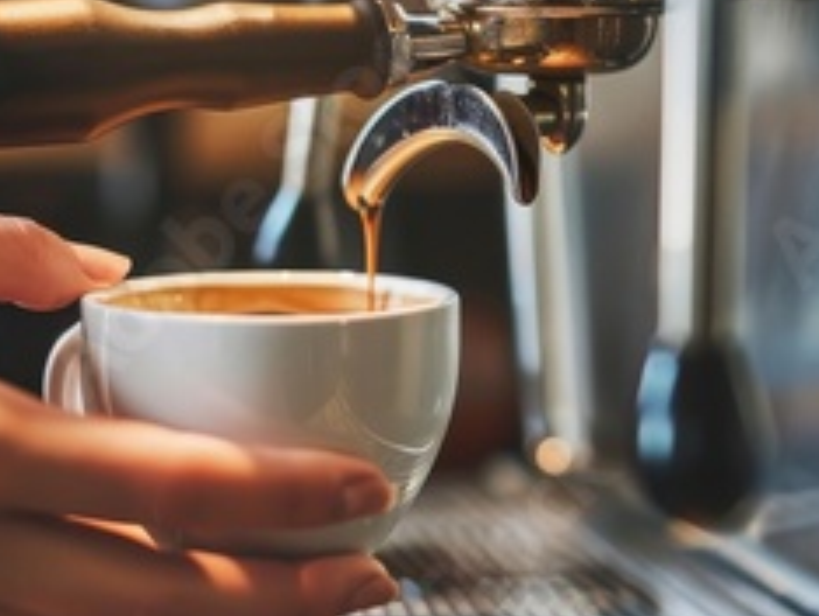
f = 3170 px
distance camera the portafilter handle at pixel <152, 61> Around 28.2 inches.
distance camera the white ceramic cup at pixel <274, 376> Around 27.5 inches.
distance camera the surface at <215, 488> Around 26.4 inches.
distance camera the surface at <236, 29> Around 28.8 inches.
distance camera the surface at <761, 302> Around 37.7 inches.
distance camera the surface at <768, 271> Around 37.6 inches.
